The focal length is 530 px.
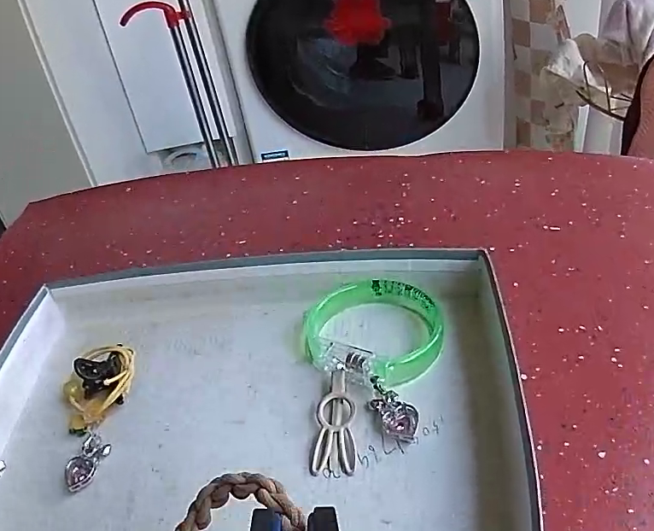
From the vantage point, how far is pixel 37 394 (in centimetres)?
29.1

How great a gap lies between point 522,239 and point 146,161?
1.143 meters

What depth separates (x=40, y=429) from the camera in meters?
0.267

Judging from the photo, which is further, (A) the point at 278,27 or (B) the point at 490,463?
(A) the point at 278,27

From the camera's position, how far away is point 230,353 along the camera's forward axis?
0.959 ft

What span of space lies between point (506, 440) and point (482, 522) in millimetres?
38

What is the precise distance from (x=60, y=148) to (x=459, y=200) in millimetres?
825

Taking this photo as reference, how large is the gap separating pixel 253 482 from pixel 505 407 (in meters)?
0.141

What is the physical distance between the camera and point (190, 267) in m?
0.317

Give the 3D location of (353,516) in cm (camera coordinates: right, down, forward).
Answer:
(1.3, 10.6, 20.5)

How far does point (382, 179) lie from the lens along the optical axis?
0.442 metres

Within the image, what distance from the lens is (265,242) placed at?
38.8cm

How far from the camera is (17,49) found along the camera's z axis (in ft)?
2.583

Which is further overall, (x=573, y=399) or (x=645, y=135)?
(x=645, y=135)

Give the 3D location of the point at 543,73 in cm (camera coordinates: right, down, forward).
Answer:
(39.9, -37.7, 88.3)

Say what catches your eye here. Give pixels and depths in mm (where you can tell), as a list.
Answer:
- black bow [99,378]: 270 mm
- heart pendant [84,469]: 236 mm
- brown braided cord bracelet [217,502]
- green bangle [375,331]
- shallow grey tray [516,425]: 207 mm

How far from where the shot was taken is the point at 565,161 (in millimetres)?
443

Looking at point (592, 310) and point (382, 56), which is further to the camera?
point (382, 56)
